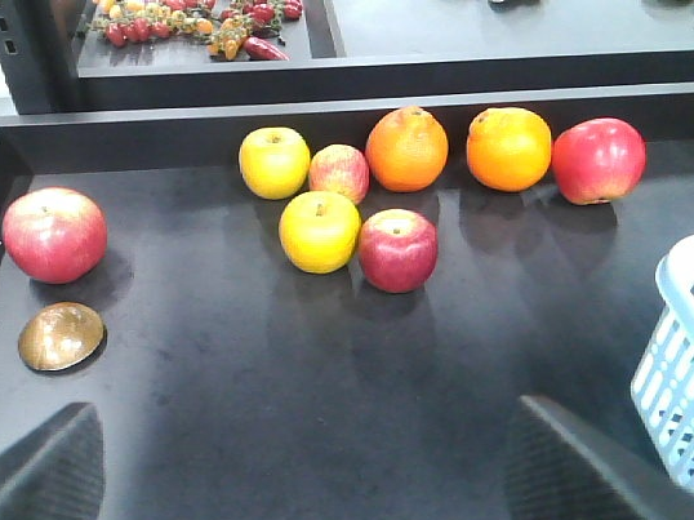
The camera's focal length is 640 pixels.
> To crop the orange at x=408, y=147 out of the photo while keeping the dark red apple, which edge should you trim from: top or bottom?
top
> With a gradient filter shading the upper part of the frame, which of the orange at x=408, y=147 or the dark red apple receives heavier shading?
the orange
